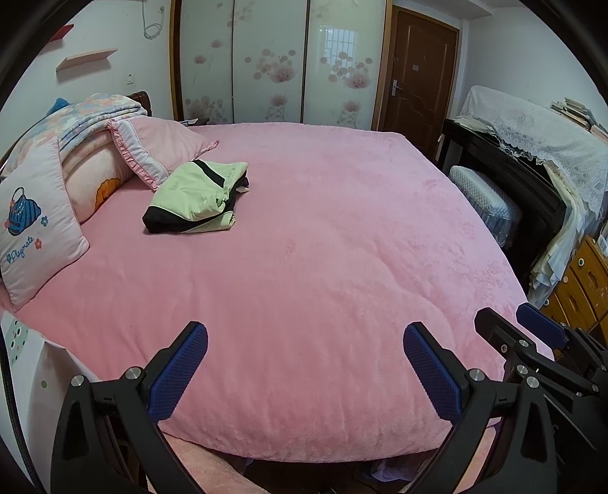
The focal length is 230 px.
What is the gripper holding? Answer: Nothing, the jaws are empty.
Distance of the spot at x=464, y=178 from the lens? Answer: 50.8 inches
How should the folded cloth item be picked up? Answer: Pinch it gently and support the folds.
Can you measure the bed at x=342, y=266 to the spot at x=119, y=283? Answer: 20.1 inches
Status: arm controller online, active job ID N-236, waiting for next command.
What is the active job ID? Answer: The active job ID is N-236.
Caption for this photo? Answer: A robot's grippers face a neatly covered bed in a bedroom with a wardrobe and a wooden door.
